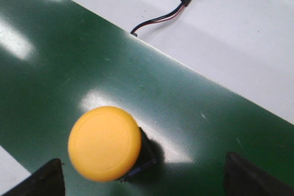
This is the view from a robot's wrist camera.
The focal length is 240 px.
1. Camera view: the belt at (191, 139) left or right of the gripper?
Right.
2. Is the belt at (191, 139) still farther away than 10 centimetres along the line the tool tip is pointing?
No.
